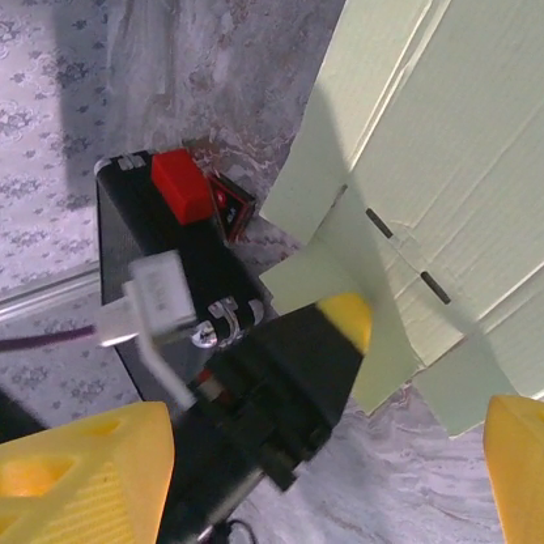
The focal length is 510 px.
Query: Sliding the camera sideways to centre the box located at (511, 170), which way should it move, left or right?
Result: Right.
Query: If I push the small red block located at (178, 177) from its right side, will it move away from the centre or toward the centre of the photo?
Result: Away from the centre.
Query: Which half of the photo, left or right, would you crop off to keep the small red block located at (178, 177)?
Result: Right.
